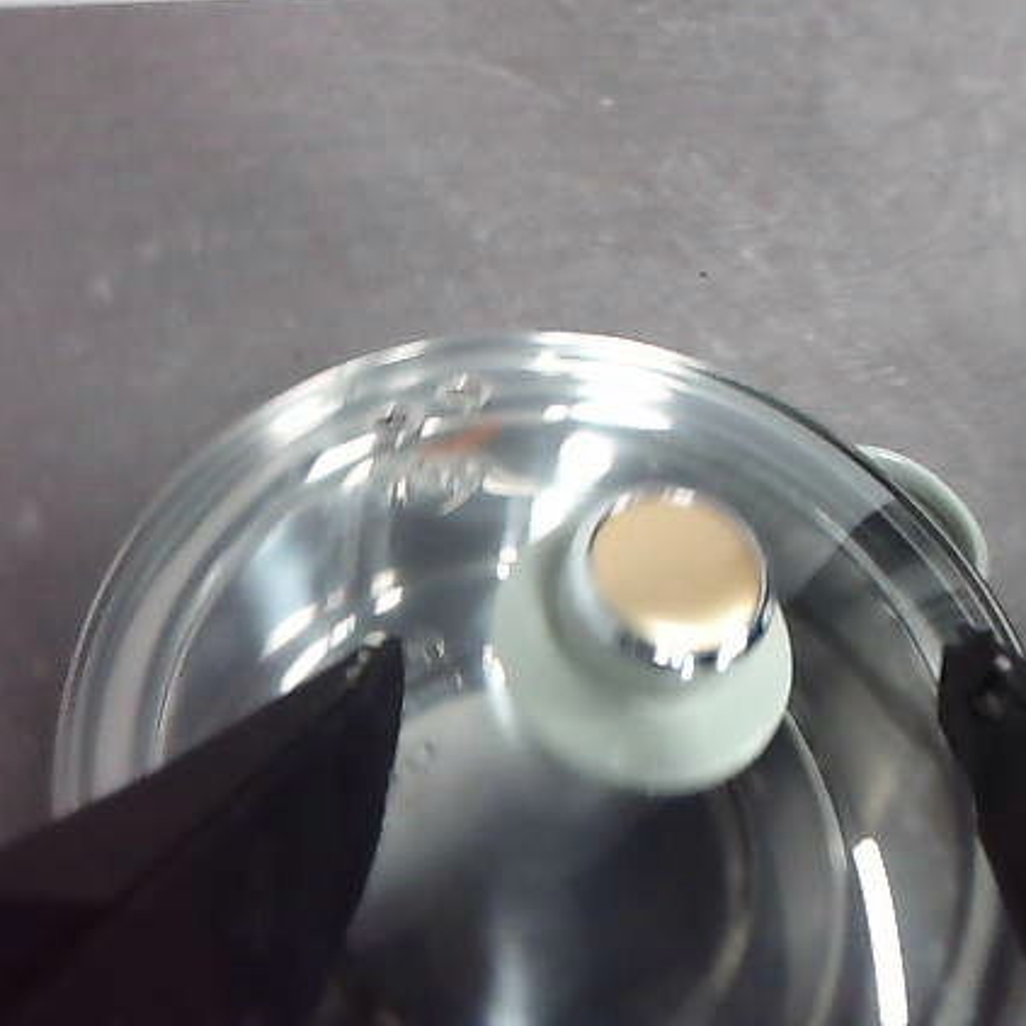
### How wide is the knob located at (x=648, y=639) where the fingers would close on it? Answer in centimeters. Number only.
6.1

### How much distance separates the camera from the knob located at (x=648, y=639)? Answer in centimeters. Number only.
22.4

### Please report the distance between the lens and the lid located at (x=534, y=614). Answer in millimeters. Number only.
248

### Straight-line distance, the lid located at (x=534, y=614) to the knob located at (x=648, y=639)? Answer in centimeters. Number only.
3.6

